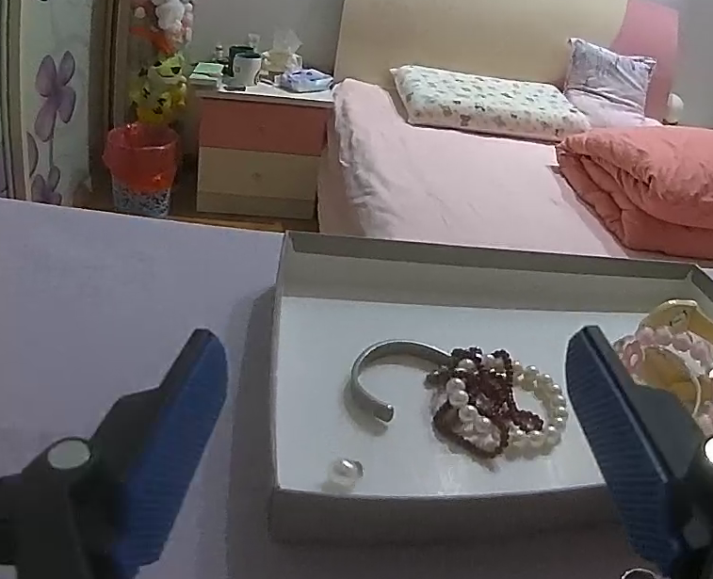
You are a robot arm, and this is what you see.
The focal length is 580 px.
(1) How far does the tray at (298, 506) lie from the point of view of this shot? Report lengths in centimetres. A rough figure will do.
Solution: Estimated at 20 centimetres.
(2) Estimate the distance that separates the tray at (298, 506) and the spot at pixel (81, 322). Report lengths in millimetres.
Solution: Around 184 millimetres.
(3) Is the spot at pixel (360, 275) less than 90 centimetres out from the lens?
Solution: Yes
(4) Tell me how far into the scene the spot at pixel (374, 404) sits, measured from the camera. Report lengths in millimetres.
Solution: I'd estimate 282 millimetres.
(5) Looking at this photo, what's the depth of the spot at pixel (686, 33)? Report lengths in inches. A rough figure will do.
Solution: The spot at pixel (686, 33) sits about 85 inches away.
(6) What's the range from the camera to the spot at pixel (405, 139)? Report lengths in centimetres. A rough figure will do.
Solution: It's about 163 centimetres away.
